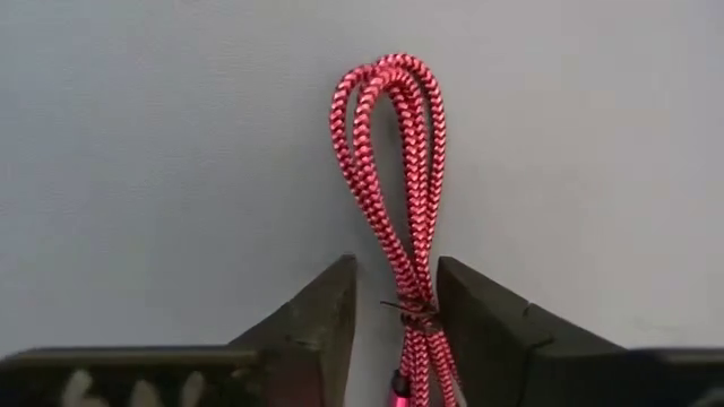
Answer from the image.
Range to the spot at pixel (x=671, y=127)?
A: 23 cm
B: 11 cm
C: 16 cm
B
Say the depth of the spot at pixel (x=190, y=362).
A: 2 cm
B: 3 cm
C: 5 cm
B
Are the camera and the spot at pixel (x=343, y=37) less than 5 cm apart?
A: No
B: Yes
A
So how far away from us is the spot at pixel (x=672, y=93) in this picture?
A: 16 cm
B: 11 cm
C: 7 cm
B
Estimate the distance from the camera to the spot at pixel (x=39, y=172).
A: 15 cm
B: 3 cm
C: 8 cm
D: 5 cm
C
What's the depth of the spot at pixel (x=537, y=45) in this frame?
A: 5 cm
B: 10 cm
B
How much distance separates the camera from the spot at pixel (x=167, y=313)?
A: 10 cm
B: 32 cm
C: 14 cm
D: 21 cm
A
